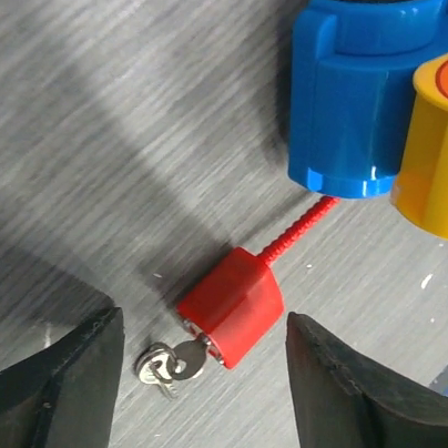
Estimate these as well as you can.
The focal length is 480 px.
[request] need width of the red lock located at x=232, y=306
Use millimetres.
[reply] 30 millimetres.
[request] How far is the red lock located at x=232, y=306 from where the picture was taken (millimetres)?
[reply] 153 millimetres.
